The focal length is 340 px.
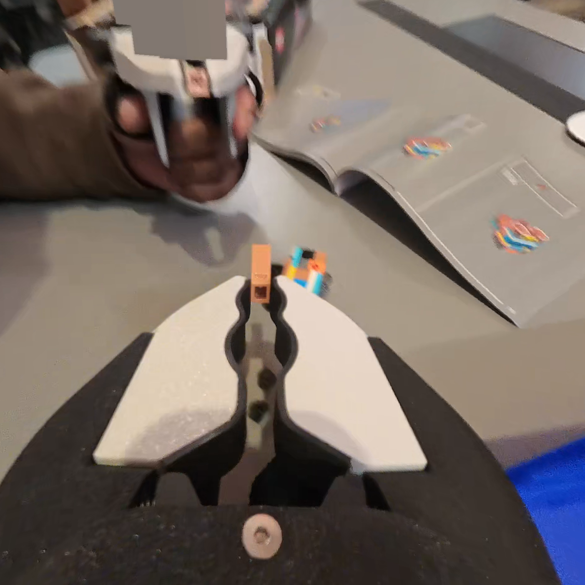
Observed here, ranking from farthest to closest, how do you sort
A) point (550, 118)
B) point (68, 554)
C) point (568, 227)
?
point (550, 118) → point (568, 227) → point (68, 554)

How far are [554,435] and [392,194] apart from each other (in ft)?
0.555

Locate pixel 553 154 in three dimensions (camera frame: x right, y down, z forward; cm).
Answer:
(22.7, -12.2, 32.5)

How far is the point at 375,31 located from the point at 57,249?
537mm

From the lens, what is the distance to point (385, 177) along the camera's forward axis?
25.6 centimetres

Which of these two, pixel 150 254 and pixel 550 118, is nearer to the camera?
pixel 150 254

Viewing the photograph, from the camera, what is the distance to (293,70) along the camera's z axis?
460mm

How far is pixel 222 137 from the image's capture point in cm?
22.1

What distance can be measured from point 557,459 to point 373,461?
0.062 metres

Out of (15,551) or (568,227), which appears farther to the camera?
(568,227)

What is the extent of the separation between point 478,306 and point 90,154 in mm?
320

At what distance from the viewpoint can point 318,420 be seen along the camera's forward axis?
7.2cm

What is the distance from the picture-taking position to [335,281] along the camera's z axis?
245 millimetres

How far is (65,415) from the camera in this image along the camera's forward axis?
0.217ft

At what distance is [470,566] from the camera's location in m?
0.049

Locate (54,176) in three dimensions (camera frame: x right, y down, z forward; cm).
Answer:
(-21.7, -10.5, 28.7)

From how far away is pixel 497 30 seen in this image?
49.7cm

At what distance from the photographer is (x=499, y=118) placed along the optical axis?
14.28 inches

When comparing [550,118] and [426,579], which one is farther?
[550,118]

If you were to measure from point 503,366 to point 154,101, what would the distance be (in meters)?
0.234

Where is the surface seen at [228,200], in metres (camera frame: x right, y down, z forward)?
(-0.060, -0.083, 0.304)

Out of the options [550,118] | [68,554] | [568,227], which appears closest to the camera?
[68,554]

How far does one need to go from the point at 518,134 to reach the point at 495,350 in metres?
0.245
